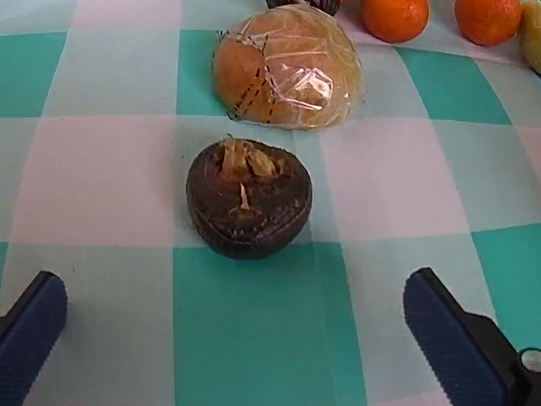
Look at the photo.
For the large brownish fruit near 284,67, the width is 6.1 cm.
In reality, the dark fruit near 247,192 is 3.9 cm wide.
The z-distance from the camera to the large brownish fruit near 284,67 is 15.0 cm.
